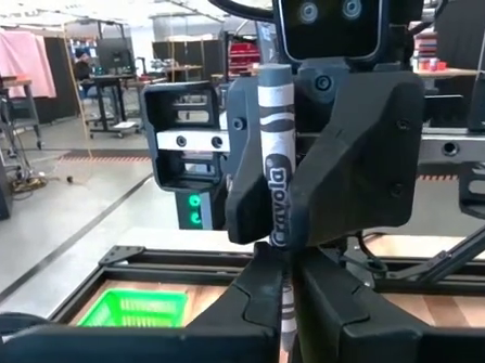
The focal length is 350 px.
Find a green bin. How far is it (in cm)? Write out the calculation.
Position in the image: (127, 308)
Opposite edges: (90, 307), (183, 307)
Size in the image = 183 - 90 = 93 px
True size ~ 11.4 cm
Depth = focal length * true size / size in the image = 350 * 11.4 / 93 = 42.9 cm
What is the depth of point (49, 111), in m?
5.330
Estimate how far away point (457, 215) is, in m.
2.695
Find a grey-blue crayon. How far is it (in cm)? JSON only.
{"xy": [277, 87], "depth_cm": 8.3}
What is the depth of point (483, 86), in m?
0.135
